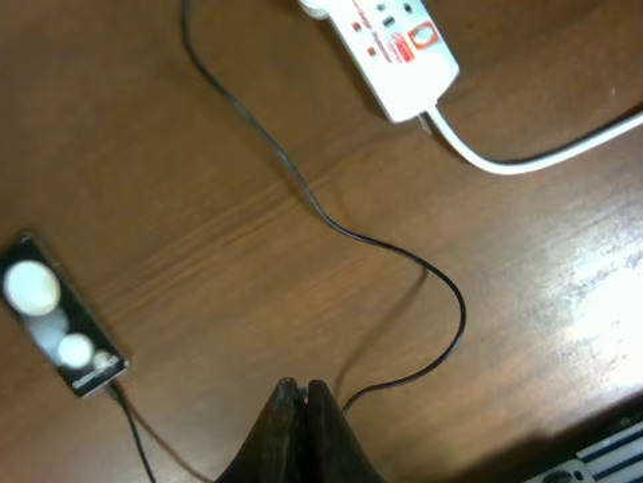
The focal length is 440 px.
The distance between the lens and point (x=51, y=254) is 0.416 metres.
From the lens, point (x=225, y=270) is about 0.406 metres away.
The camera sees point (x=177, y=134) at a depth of 0.389 metres.
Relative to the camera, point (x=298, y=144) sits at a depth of 0.384 metres.
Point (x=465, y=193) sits 0.382 metres from the camera.
